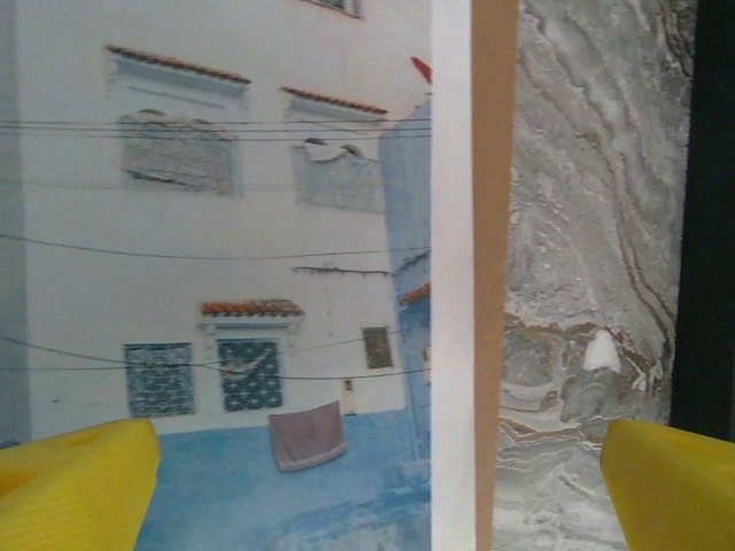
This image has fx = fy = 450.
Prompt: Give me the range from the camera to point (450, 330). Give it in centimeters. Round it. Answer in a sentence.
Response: It's 16 centimetres away.

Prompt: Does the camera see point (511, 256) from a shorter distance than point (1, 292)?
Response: No

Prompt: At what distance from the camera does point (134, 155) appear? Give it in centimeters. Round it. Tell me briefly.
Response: About 12 centimetres from the camera.

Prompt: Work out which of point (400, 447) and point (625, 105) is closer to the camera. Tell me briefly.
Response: Point (400, 447).

